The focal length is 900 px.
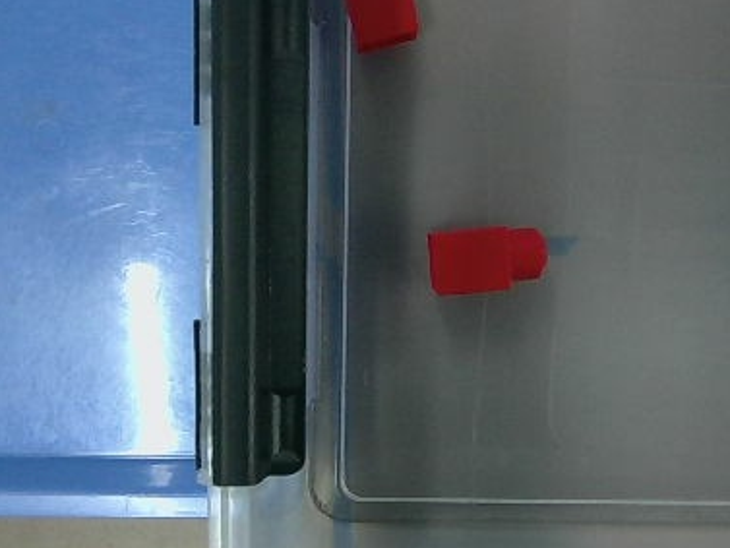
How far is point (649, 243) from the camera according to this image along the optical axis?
0.476m

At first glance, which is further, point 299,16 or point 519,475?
point 519,475

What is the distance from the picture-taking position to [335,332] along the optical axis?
0.477 m

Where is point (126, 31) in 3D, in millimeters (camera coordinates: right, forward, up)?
(-123, 464, 125)

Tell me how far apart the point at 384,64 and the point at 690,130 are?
164 mm

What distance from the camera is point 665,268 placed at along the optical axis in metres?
0.477

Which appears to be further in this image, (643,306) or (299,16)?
(643,306)

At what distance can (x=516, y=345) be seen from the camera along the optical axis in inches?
18.91

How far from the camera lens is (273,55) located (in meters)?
0.301

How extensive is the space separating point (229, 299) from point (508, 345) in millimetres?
219

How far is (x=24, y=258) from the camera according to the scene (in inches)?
18.66

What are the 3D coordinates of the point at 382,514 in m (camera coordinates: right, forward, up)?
(0.010, 0.488, -0.131)

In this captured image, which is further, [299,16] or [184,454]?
[184,454]

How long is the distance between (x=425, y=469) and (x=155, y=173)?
0.214 metres

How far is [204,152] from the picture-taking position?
30.6 cm

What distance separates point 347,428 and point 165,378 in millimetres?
102

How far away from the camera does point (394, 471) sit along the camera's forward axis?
0.486m

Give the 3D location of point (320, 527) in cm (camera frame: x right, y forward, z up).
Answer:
(-2.4, 48.9, -13.9)

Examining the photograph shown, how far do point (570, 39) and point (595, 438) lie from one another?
0.699ft

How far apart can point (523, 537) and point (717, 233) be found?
195 mm

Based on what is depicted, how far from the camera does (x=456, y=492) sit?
0.488 m
